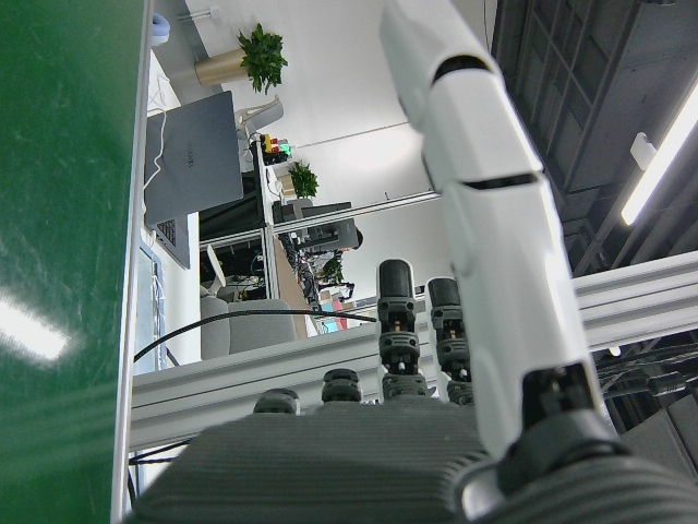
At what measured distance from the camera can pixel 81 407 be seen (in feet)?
0.866

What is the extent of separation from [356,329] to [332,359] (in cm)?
3.5

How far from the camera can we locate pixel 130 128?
418 millimetres

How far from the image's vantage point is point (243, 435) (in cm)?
8.0

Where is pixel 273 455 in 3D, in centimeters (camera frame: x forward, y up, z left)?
(7.4, -2.8, 1.1)

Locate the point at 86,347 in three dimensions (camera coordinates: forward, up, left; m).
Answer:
(0.281, -0.046, 0.147)

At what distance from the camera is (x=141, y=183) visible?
416mm

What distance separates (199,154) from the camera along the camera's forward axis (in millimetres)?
1150

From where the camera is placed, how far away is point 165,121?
1206mm

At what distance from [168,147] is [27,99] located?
0.945 meters

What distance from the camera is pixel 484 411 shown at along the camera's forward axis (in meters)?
0.070

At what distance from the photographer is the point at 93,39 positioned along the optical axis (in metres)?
0.382

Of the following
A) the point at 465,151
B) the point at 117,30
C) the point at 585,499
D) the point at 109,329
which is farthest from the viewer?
the point at 117,30

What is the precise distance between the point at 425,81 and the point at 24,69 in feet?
0.943

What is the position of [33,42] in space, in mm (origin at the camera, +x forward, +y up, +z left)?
(295, 132, 186)

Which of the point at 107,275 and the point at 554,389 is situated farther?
the point at 107,275

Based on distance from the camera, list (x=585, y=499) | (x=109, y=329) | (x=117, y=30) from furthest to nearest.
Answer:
(x=117, y=30) > (x=109, y=329) > (x=585, y=499)

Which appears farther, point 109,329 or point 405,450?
point 109,329

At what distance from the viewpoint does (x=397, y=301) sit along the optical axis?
21.6cm

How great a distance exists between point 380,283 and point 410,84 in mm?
147

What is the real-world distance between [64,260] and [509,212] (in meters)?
0.275

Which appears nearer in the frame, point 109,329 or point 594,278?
point 109,329

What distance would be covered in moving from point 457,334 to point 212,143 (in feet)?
3.445
